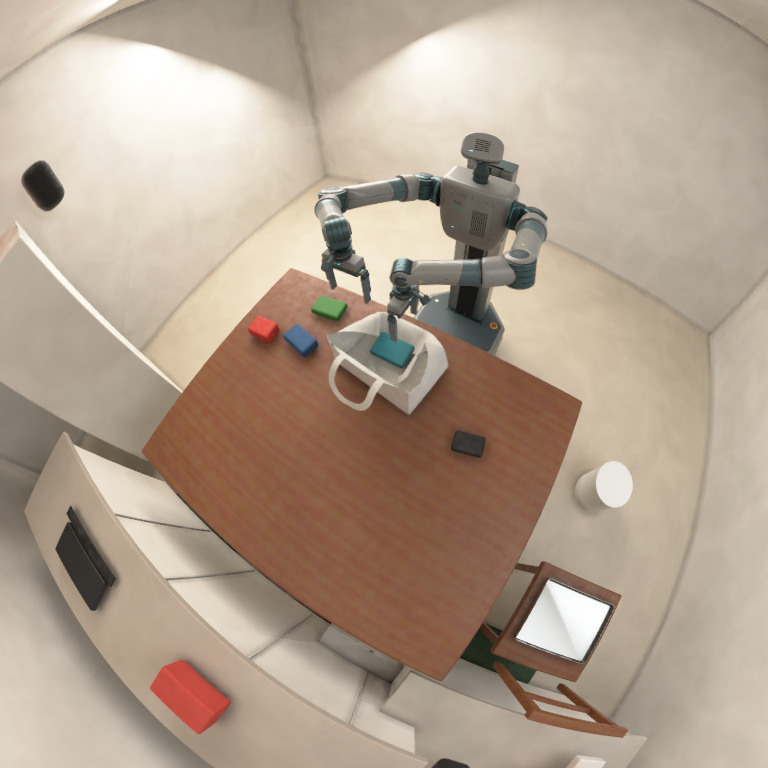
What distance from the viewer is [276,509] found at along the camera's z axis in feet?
3.68

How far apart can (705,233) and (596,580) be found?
8.820 ft

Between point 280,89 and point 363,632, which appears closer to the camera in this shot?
point 363,632

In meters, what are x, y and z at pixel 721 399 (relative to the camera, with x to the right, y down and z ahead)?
(2.753, 0.126, 1.717)

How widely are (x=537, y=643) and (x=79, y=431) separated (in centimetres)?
358.0

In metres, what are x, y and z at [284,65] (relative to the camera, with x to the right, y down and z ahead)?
(-0.934, -2.989, 2.005)

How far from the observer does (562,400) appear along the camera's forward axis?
4.045 feet

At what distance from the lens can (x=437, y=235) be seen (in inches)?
109.52

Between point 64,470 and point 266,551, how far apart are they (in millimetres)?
1093

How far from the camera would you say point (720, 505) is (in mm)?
1300

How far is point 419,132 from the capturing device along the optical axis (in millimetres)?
2430

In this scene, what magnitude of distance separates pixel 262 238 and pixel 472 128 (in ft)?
7.31

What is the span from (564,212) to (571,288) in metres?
0.69

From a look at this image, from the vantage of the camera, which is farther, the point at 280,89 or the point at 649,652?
the point at 280,89

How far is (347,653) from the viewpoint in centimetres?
116.8

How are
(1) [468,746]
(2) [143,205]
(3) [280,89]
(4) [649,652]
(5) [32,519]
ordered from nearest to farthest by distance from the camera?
(1) [468,746] → (5) [32,519] → (4) [649,652] → (2) [143,205] → (3) [280,89]

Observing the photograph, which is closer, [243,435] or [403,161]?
[243,435]

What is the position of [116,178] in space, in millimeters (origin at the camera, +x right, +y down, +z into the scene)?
(-1905, -1463, 1501)

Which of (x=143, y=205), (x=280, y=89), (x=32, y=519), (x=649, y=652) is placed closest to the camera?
(x=32, y=519)

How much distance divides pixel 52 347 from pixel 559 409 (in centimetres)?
228.2

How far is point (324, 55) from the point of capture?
6.576 feet

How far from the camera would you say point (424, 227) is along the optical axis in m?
2.85

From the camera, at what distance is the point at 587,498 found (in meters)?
1.58
